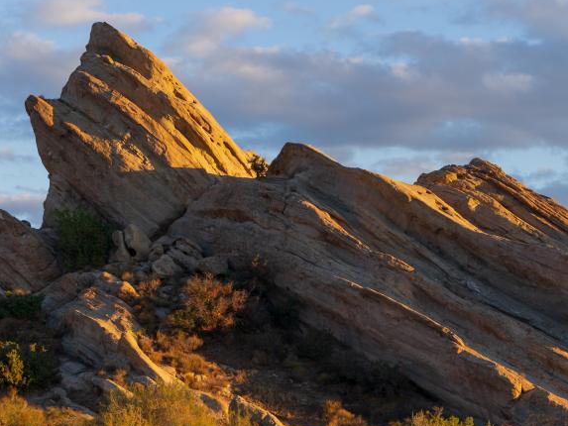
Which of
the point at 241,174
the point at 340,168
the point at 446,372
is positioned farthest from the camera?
the point at 241,174

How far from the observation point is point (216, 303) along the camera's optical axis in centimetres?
3022

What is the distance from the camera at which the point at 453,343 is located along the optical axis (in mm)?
26762

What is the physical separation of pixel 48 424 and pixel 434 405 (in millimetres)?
10279

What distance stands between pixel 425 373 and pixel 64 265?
14.2 meters

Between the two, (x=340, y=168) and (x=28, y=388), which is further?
(x=340, y=168)

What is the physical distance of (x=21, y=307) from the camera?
31.2 metres

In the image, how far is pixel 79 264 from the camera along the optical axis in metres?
34.2

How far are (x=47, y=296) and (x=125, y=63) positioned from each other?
1074cm

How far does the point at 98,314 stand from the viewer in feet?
95.4

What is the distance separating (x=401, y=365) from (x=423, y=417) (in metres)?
4.68

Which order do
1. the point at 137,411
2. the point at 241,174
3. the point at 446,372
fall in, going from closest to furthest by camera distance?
the point at 137,411 < the point at 446,372 < the point at 241,174

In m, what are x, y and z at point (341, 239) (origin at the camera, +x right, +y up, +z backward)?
(1.80, -0.82, -30.34)

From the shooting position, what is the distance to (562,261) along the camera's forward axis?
96.2ft

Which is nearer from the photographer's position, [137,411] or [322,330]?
[137,411]

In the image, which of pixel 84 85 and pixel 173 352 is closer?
pixel 173 352

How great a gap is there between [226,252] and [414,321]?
7747 millimetres

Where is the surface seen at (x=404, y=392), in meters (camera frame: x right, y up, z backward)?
(3.39, -5.02, -27.35)

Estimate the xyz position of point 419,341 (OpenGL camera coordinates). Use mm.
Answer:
(3828, -3609, -27432)

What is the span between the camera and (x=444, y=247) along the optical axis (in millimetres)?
31006

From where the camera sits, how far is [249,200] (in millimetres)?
32630

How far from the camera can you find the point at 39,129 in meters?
36.3

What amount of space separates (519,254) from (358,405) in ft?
23.6
